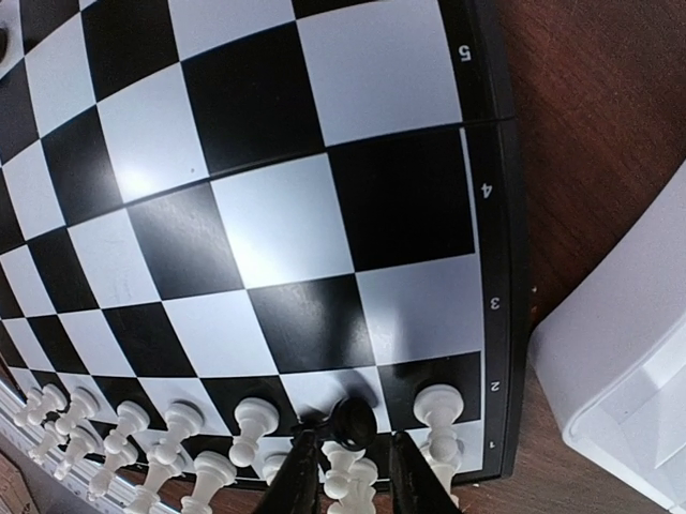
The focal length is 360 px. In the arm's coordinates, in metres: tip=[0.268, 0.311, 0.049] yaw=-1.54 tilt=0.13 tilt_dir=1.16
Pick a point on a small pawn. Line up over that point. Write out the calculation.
Small pawn: at (255, 414)
Going straight down, the gripper lands at: (359, 416)
Gap right in the image ≈ -0.035 m
Gap up in the image ≈ -0.006 m
Image right, in the arm's axes = (cos(yaw), sin(yaw)) = (cos(-1.54), sin(-1.54)) = (0.031, -1.000)
Image up, in the arm's axes = (-sin(yaw), cos(yaw)) = (1.000, 0.031)
Move = gap right × image right + gap up × image up = -0.035 × (0.031, -1.000) + (-0.006) × (1.000, 0.031) = (-0.007, 0.035) m
New position = tip + move = (0.268, 0.311) + (-0.007, 0.035) = (0.261, 0.346) m
Length of the move = √((-0.007)² + 0.035²) = 0.036 m
Lined up before the move (within 0.02 m)? 0.036 ≥ 0.02, so no
